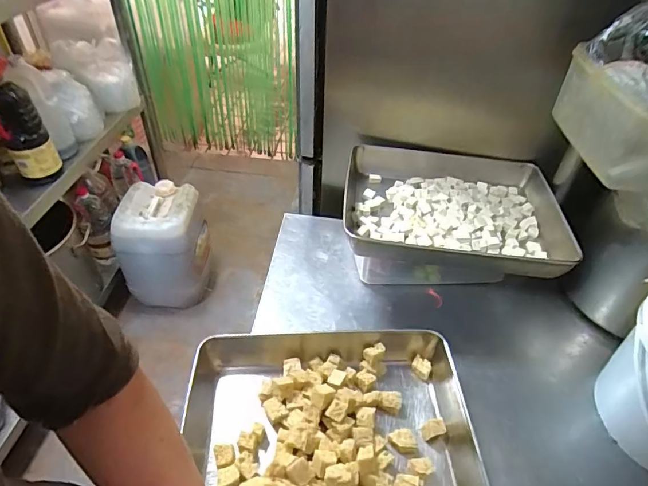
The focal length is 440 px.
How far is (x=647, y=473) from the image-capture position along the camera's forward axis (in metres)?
0.556

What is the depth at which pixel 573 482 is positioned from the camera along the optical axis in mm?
563

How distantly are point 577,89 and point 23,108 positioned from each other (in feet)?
3.994

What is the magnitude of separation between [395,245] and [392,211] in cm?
12.6

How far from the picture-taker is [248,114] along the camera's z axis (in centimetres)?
235.3

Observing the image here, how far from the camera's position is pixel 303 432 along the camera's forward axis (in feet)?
1.767

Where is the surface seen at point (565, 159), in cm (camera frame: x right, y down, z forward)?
(40.8, -14.2, 74.0)

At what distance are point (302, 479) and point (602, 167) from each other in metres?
0.511

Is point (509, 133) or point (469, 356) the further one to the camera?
point (509, 133)

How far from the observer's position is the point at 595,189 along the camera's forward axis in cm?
71.8

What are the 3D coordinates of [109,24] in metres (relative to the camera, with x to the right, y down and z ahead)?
(-1.189, -1.209, 2.428)

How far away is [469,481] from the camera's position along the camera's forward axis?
1.787 feet

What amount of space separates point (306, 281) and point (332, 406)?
0.252 meters

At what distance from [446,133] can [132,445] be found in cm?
101.8

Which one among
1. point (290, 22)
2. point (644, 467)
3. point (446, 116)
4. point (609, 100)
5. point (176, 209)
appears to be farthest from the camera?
point (290, 22)

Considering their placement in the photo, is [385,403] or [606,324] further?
[606,324]

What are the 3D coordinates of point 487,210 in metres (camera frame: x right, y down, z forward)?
(0.277, -0.056, 0.741)

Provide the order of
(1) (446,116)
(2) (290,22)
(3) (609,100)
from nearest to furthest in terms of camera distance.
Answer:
(3) (609,100) → (1) (446,116) → (2) (290,22)

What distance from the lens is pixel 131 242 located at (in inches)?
53.18

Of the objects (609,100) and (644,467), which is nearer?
(609,100)

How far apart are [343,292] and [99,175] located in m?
1.144

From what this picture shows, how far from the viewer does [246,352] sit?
0.632 metres

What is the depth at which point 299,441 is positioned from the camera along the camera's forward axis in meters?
0.534
